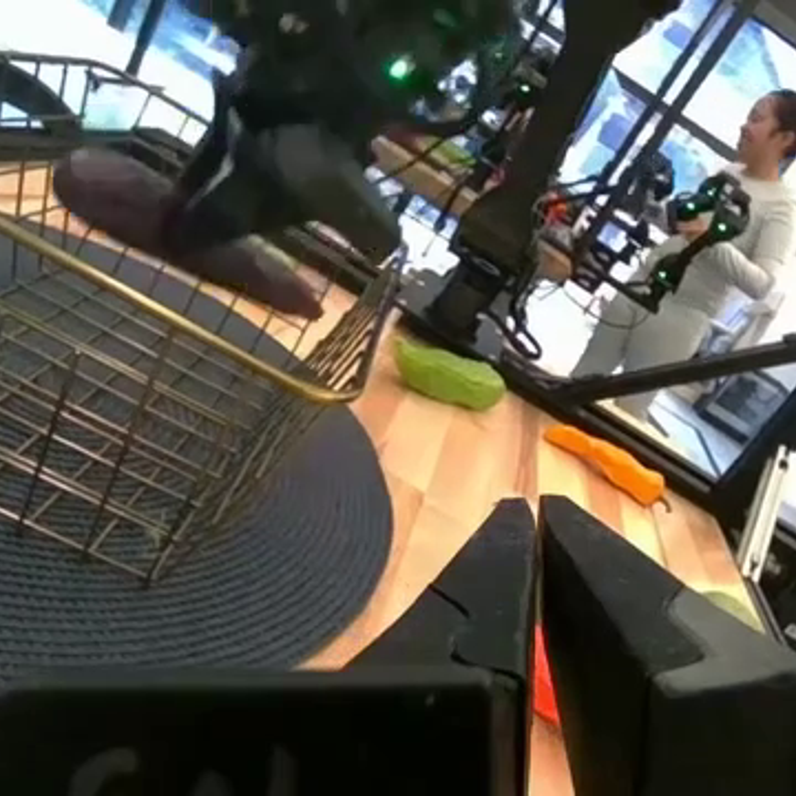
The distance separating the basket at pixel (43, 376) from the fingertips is 342 mm.
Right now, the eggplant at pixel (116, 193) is 297 mm from the gripper tips.
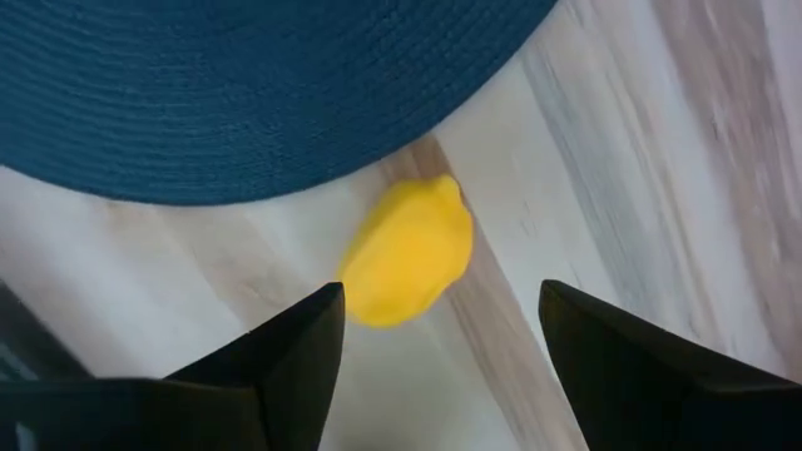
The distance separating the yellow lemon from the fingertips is 38 mm.
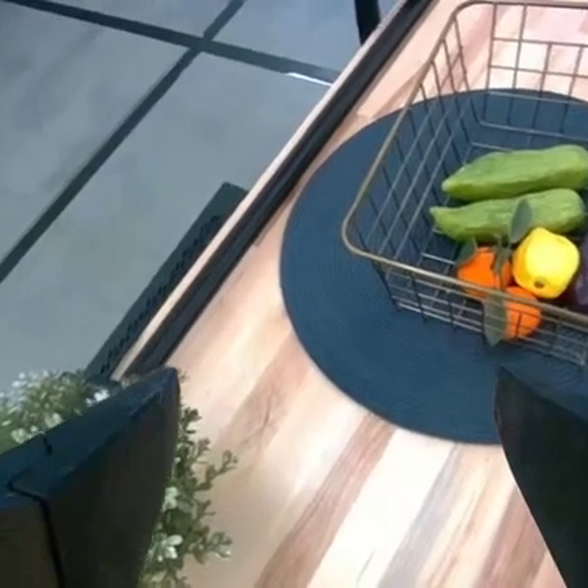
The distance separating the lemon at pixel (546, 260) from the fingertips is 364 mm.
